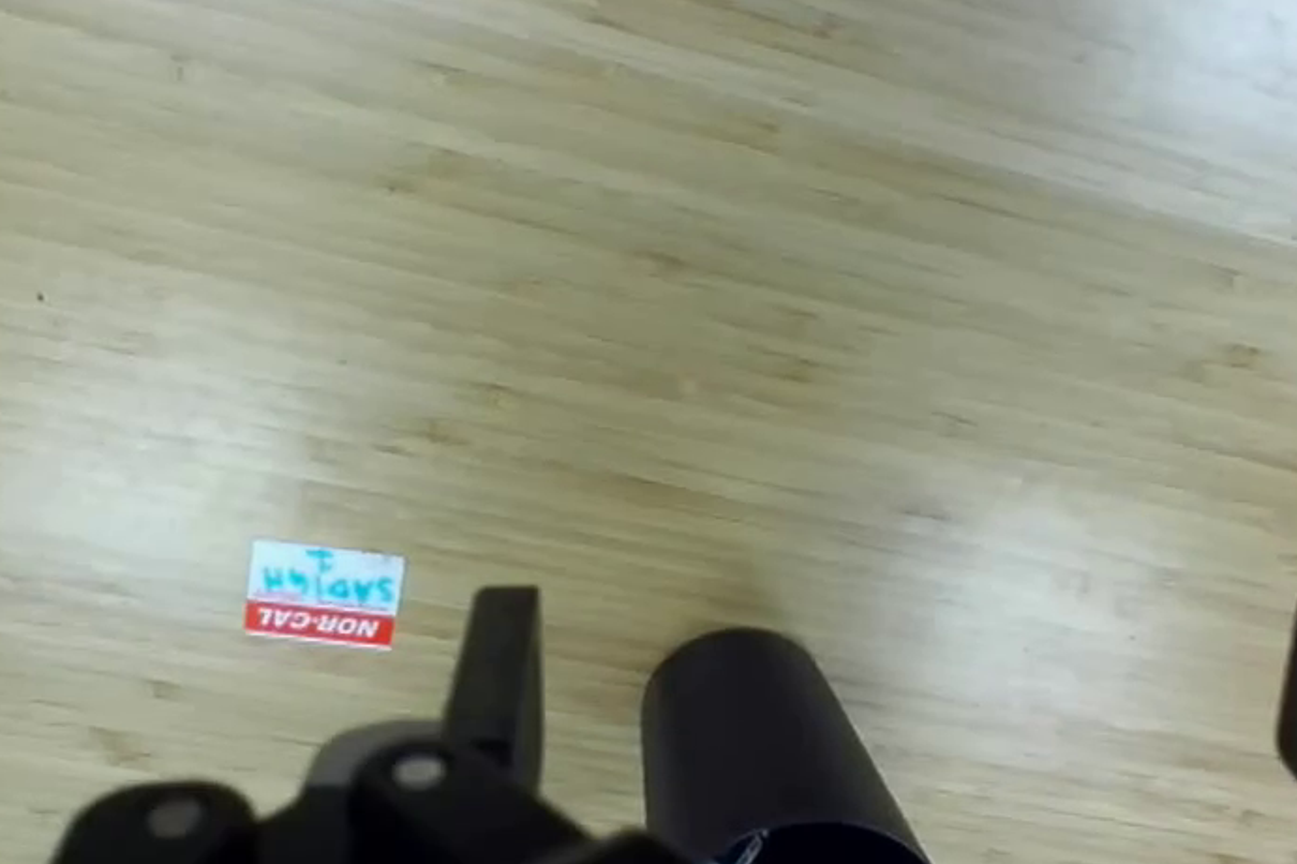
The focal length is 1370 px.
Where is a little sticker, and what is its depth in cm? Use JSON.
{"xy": [319, 589], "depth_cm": 47.6}
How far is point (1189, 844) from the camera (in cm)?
57.2
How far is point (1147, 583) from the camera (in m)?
0.51
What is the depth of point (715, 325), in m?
0.45
